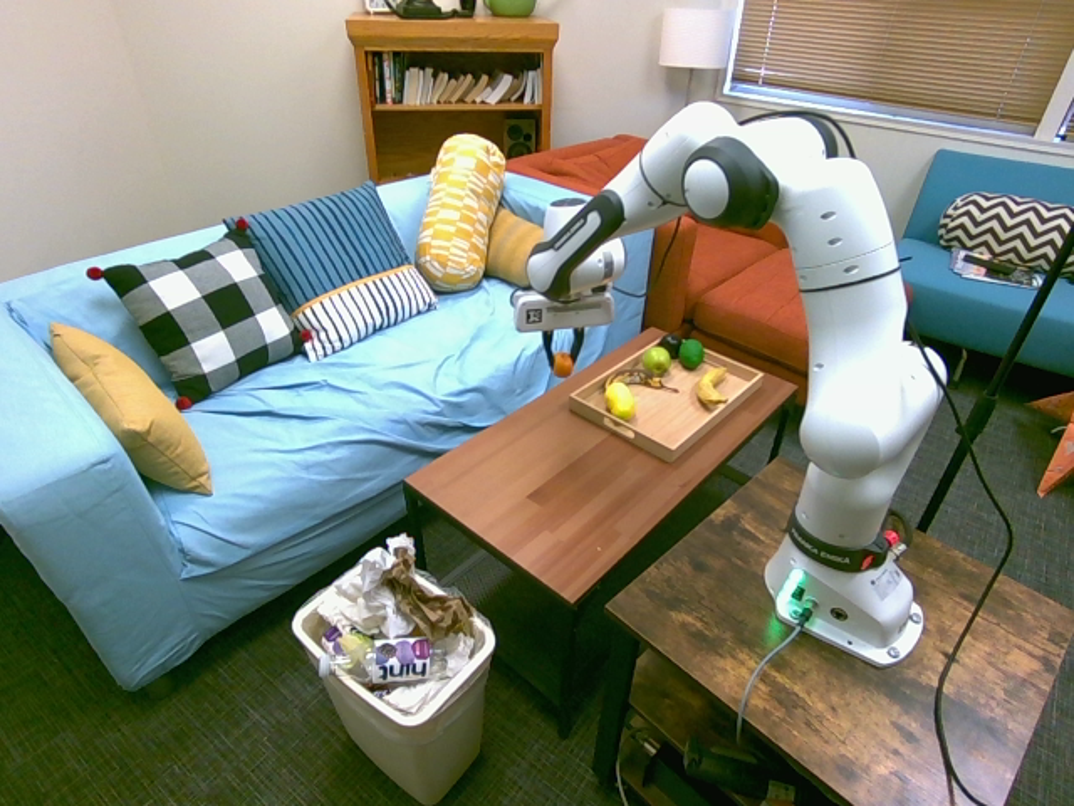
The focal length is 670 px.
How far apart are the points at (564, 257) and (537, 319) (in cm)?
25.0
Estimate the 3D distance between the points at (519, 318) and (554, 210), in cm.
21.9
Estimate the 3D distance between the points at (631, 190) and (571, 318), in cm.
38.8
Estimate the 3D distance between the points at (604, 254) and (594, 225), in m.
0.14
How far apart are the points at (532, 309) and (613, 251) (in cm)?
21.6
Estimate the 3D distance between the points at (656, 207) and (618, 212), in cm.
5.5
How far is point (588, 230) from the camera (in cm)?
100.7
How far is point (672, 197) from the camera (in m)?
0.92
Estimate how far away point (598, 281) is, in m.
1.14
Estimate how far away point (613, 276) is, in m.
1.16
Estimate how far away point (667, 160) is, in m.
0.89
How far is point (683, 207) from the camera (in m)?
0.95
